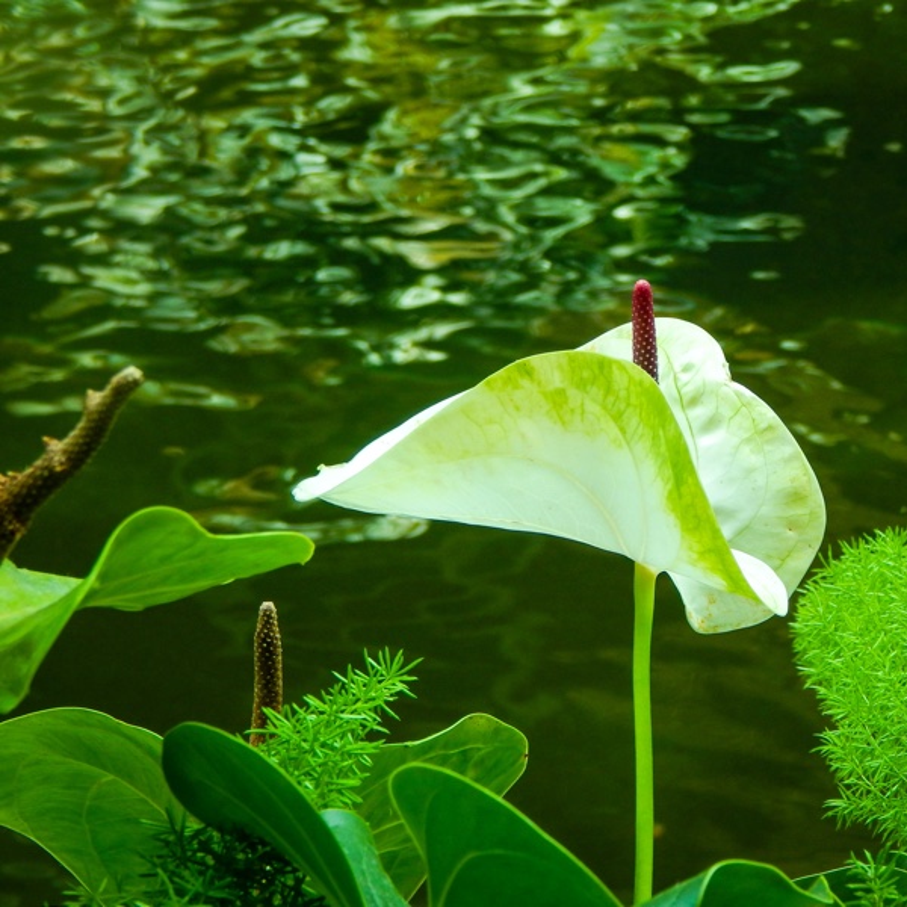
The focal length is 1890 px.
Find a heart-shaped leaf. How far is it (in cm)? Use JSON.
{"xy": [449, 752], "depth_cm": 54.0}
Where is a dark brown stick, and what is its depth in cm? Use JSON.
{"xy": [265, 670], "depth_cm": 51.8}
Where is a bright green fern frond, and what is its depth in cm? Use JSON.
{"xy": [337, 730], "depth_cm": 50.7}
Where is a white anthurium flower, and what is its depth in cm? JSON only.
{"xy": [611, 469], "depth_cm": 46.8}
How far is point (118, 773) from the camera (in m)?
0.52
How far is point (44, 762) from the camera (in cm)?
50.8
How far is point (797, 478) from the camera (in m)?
0.54
